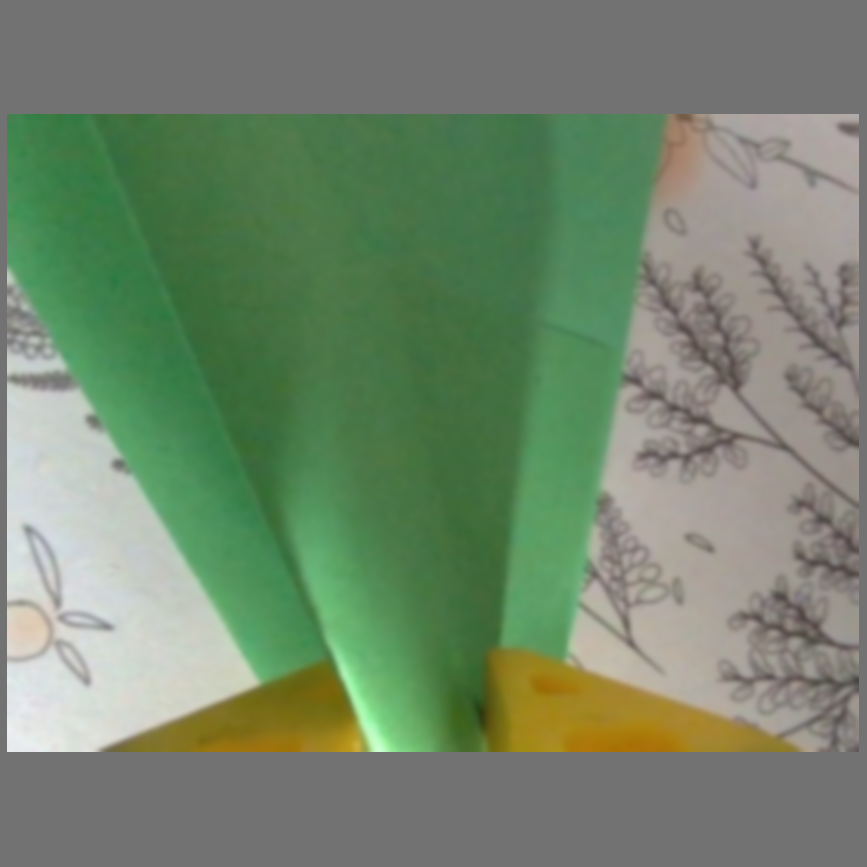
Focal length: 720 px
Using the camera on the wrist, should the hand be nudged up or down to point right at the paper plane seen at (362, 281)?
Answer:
up
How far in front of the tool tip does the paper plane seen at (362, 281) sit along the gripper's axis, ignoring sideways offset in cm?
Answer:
~3.2 cm
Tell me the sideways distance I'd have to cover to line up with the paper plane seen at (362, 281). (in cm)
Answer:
1.0 cm to the left
